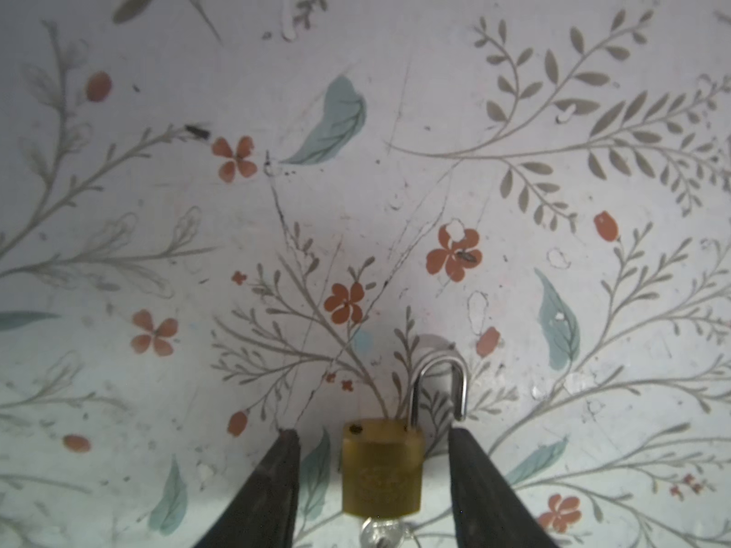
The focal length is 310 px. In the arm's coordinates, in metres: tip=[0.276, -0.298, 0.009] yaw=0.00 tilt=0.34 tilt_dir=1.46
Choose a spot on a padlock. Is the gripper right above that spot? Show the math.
Padlock: at (383, 444)
Spot straight below the gripper: (375, 448)
Gap right in the image ≈ 0.003 m
Gap up in the image ≈ 0.004 m
Image right, in the arm's axes = (cos(yaw), sin(yaw)) = (cos(0.00), sin(0.00)) = (1.000, 0.000)
Image up, in the arm's axes = (-sin(yaw), cos(yaw)) = (0.000, 1.000)
Move = gap right · image right + gap up · image up = 0.003 · (1.000, 0.000) + 0.004 · (0.000, 1.000) = (0.003, 0.004) m
New position = tip + move = (0.276, -0.298) + (0.003, 0.004) = (0.279, -0.294) m
Distance to move = √(0.003² + 0.004²) = 0.005 m
Lined up (within 0.02 m)? 0.005 < 0.02, so yes
